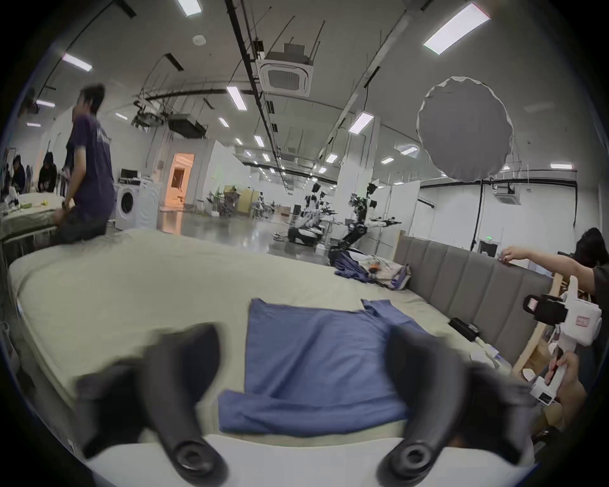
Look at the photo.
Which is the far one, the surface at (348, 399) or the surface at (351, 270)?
the surface at (351, 270)
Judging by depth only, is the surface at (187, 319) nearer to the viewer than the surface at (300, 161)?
yep
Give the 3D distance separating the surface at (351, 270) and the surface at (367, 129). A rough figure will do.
6.8 m
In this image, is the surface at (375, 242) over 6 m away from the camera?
nope
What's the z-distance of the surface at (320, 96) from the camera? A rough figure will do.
5.0 m
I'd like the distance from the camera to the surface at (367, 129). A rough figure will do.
5.7 m
